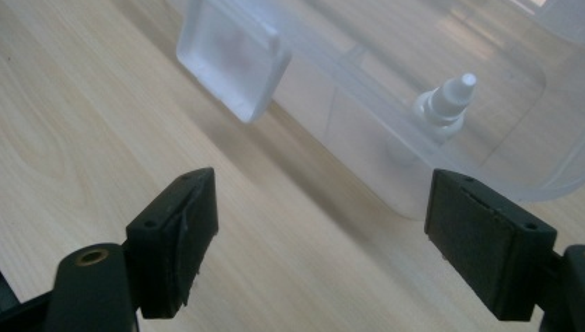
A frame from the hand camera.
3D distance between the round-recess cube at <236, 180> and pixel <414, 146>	Not visible
depth reading for pixel <70, 142>	22.6 centimeters
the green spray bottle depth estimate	Not in this picture
depth at pixel <44, 262>	20.0 centimeters
